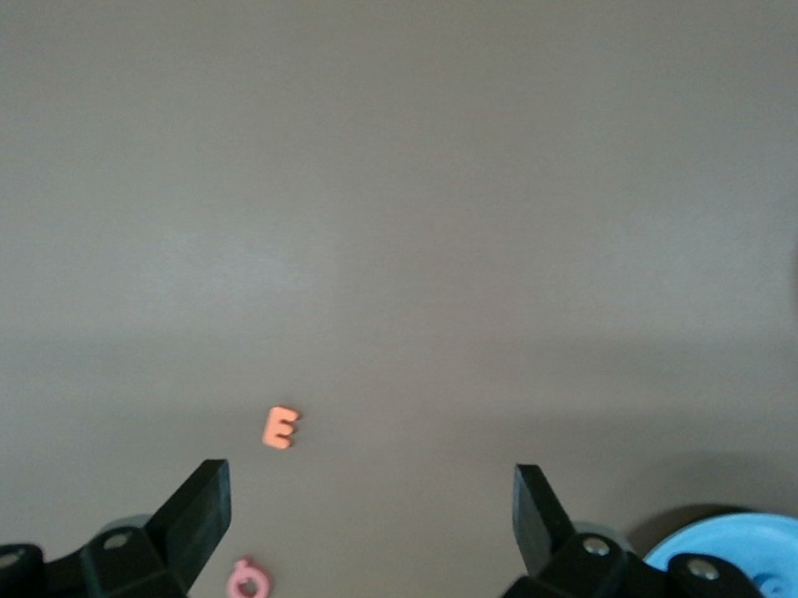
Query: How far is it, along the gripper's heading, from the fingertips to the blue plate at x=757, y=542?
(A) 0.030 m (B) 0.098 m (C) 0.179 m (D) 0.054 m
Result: (C) 0.179 m
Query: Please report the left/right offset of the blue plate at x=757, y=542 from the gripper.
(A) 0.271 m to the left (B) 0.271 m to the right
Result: (B) 0.271 m to the right
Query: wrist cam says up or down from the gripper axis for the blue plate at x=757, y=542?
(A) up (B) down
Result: (B) down
